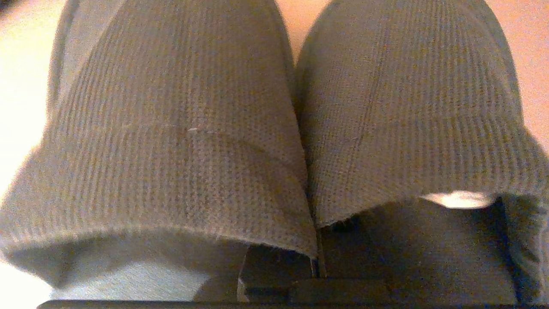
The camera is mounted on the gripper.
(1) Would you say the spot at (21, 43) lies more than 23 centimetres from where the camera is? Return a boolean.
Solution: False
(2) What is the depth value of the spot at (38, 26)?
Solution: Depth: 6.2 inches.
